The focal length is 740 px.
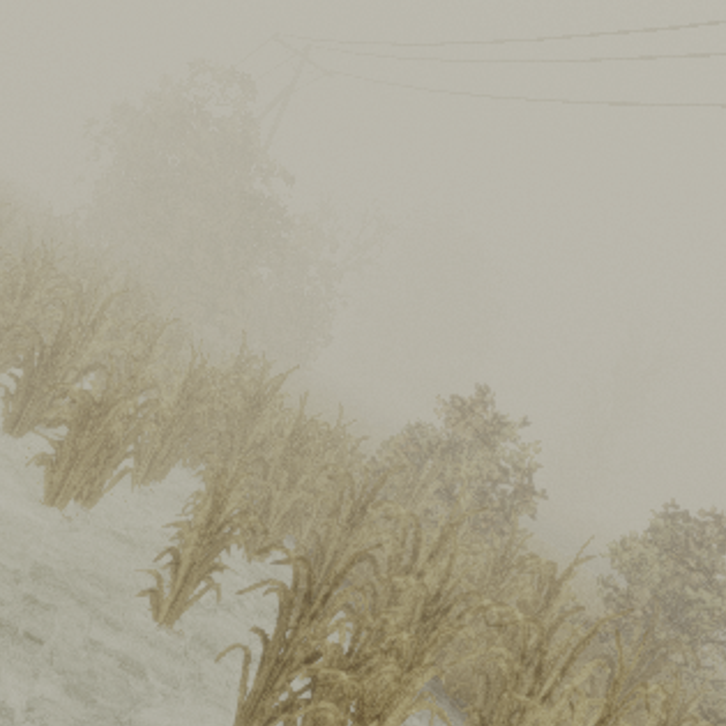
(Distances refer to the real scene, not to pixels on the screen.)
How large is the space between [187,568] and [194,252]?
17355mm

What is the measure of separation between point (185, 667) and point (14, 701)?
1468 mm

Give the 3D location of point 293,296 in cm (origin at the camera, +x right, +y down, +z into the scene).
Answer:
(-250, -224, 2708)

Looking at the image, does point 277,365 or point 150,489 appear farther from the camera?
point 277,365

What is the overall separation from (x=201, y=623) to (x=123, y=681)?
4.59ft

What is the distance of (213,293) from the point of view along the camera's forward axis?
868 inches

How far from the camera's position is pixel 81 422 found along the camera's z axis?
21.3ft

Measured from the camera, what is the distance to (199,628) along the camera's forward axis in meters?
5.96

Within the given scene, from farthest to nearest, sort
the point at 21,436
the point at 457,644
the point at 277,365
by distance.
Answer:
the point at 277,365, the point at 21,436, the point at 457,644

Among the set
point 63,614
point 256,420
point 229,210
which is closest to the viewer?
point 63,614

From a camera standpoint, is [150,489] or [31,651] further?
[150,489]

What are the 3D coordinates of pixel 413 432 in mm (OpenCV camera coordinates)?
(846, 1221, 12291)

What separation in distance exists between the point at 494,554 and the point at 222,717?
3317mm

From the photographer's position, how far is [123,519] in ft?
24.5

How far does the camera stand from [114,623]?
5358 mm

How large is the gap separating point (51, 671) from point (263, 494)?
12.5ft

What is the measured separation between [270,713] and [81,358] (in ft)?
17.8

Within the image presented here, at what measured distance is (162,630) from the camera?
5.36 metres

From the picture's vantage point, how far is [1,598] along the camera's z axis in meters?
4.95

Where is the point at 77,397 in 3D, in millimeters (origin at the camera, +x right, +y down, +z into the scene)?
(-2437, 330, 6303)

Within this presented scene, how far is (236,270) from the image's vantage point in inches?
865

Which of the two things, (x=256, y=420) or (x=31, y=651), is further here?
(x=256, y=420)
